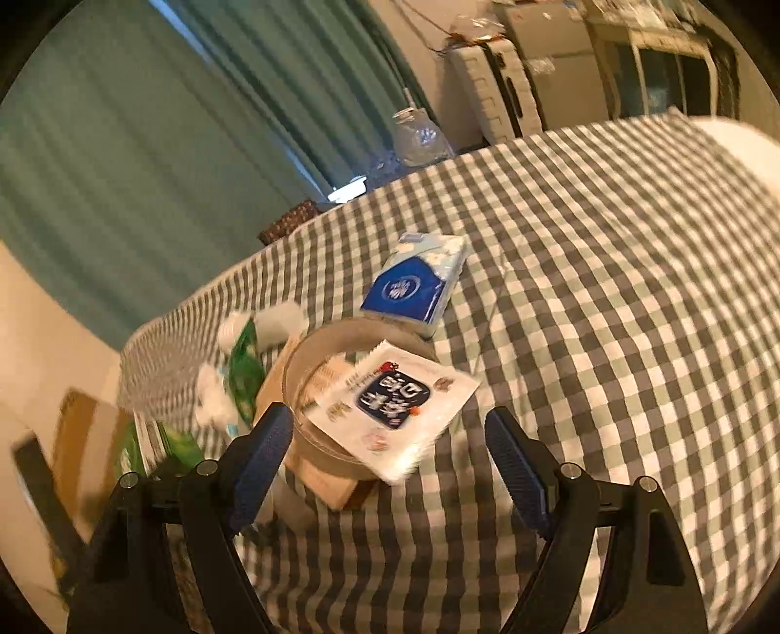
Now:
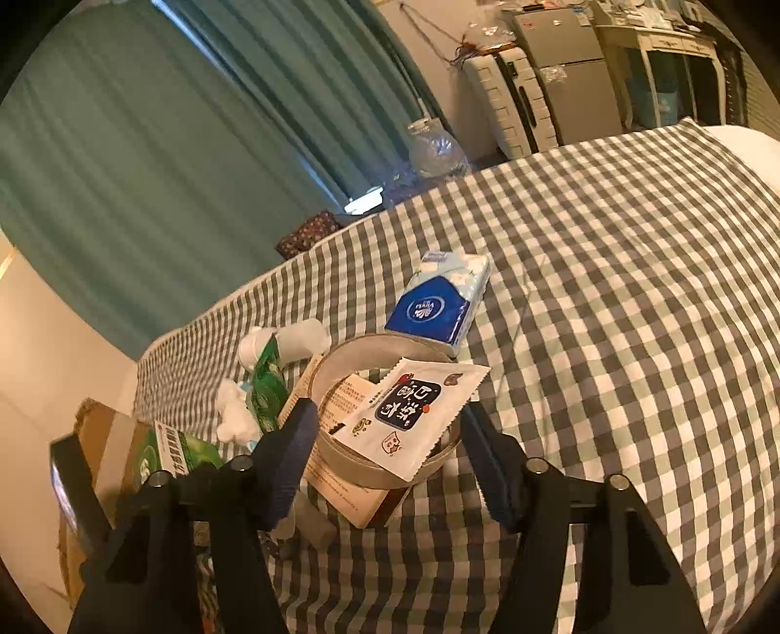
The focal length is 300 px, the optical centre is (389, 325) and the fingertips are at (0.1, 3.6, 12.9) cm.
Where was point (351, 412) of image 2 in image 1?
[327, 391]
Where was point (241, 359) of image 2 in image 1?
[220, 343]
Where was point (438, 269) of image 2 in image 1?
[414, 249]
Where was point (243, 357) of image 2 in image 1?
[221, 341]
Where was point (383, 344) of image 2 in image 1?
[360, 328]
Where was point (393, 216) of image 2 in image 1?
[372, 200]
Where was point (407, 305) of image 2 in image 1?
[383, 285]
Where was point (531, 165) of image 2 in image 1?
[512, 150]
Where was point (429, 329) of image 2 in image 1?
[404, 308]
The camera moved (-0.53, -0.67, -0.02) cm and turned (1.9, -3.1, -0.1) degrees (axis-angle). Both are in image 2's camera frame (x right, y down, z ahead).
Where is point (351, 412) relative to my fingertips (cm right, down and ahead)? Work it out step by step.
Same point in image 1: (327, 391)
Lens distortion: too large to triangulate
Depth by eye ≈ 16.5 cm
Right of the camera ≈ -2.2 cm
Down from the camera ≈ 4.9 cm
Offset = (right, down, depth) - fingertips = (-2.2, 4.9, 16.5) - (0.1, 3.6, 12.9) = (-2.3, 1.3, 3.6) cm
If I closed now, would that point be between the fingertips? no
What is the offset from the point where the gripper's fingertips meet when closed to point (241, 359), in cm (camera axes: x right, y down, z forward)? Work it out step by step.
Same point in image 1: (220, 343)
Lens distortion: too large to triangulate
Depth by eye ≈ 26.1 cm
Right of the camera ≈ -14.2 cm
Down from the camera ≈ 3.2 cm
Offset = (right, down, depth) - fingertips = (-14.2, 3.2, 26.1) - (0.1, 3.6, 12.9) = (-14.3, -0.4, 13.2) cm
If I closed now, would that point be between the fingertips? no
